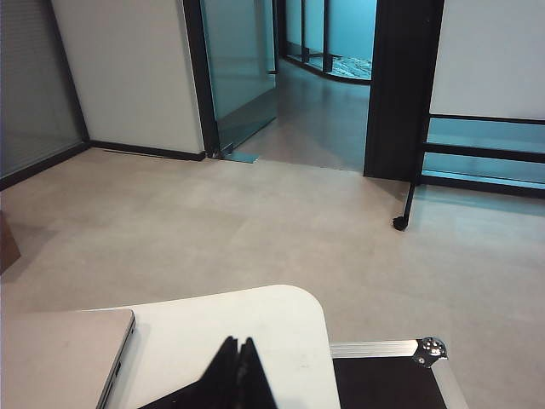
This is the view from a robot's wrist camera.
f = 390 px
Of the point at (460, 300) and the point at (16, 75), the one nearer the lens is the point at (460, 300).
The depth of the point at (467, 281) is 1.45 meters.
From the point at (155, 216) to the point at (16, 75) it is 1.34 meters.
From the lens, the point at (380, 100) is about 2.05 meters away.
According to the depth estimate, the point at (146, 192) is 2.22 meters from the camera.
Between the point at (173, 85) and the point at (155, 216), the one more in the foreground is the point at (155, 216).
